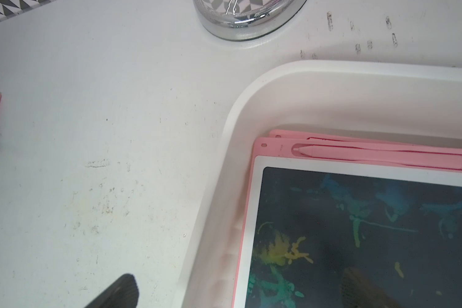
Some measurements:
### Holding the camera still, in which sideways direction must the tablet @ (409, 220) be moved to be centred in the image?
[1] left
[2] right
[1] left

### Looking across the image horizontally, which side of the shallow white plastic storage box @ (283, 100) are the gripper fingers on?
[1] left
[2] right
[1] left

### To get the shallow white plastic storage box @ (283, 100) to the tablet @ (409, 220), which way does it have to go in the frame: down or up?
[1] down
[2] up
[1] down

